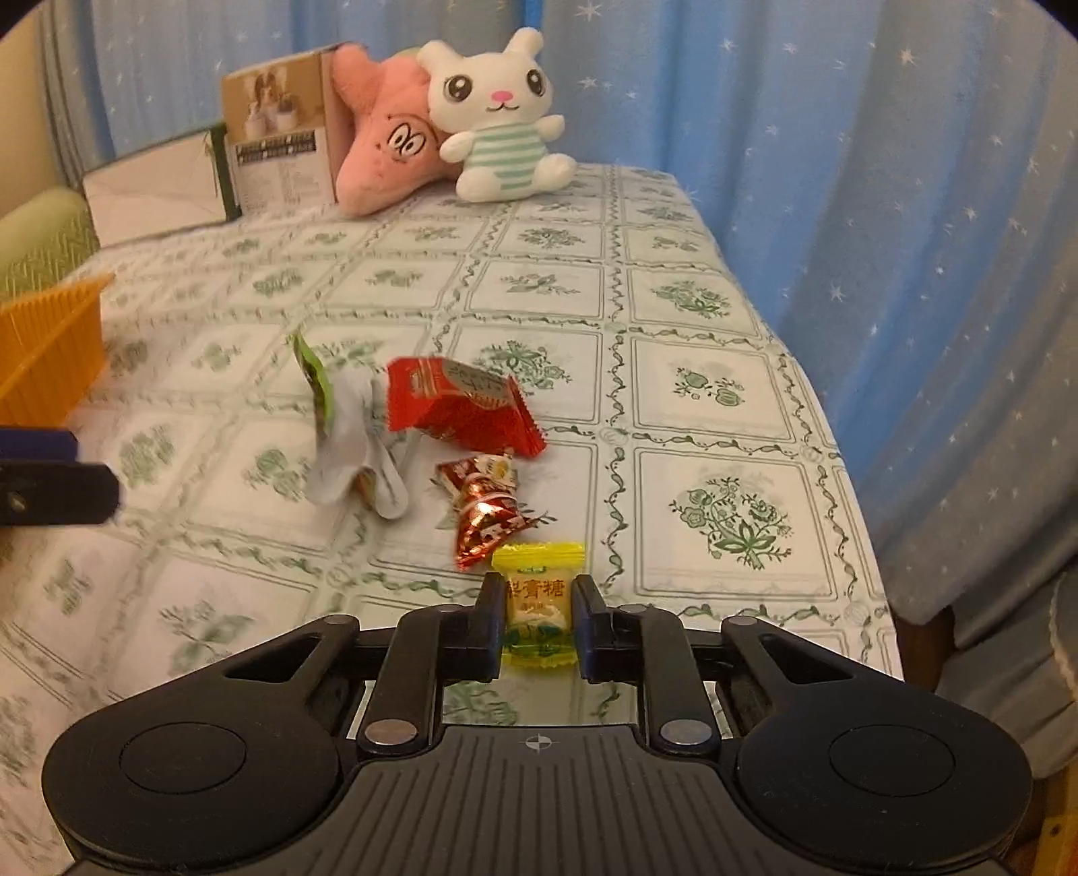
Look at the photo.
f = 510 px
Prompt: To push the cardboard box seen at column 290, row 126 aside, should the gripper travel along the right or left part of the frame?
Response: left

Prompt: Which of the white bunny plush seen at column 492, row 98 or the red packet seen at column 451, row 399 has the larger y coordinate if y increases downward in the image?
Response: the red packet

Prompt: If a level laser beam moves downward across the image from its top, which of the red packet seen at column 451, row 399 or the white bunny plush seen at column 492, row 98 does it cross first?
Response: the white bunny plush

